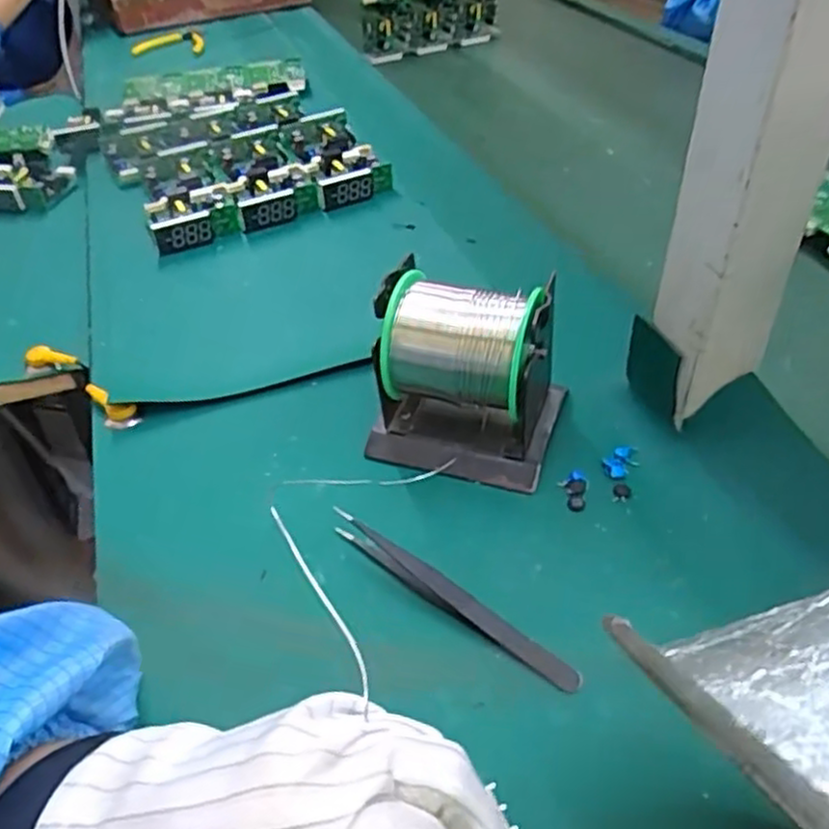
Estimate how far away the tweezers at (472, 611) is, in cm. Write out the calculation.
Edge pixels: (334, 512), (581, 678)
Real size parallel to the image plane ≈ 13.0 cm
Apparent size = √((581 - 334)² + (678 - 512)²) = 298 px
Focal length ≈ 740 px
Distance from the camera = focal length × real size / apparent size = 740 × 13.0 / 298 = 32.3 cm
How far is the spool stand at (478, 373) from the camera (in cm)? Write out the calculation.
Edge pixels: (413, 253), (413, 468)
Real size parallel to the image plane ≈ 11.1 cm
Apparent size = 468 - 253 = 215 px
Distance from the camera = focal length × real size / apparent size = 740 × 11.1 / 215 = 38.2 cm
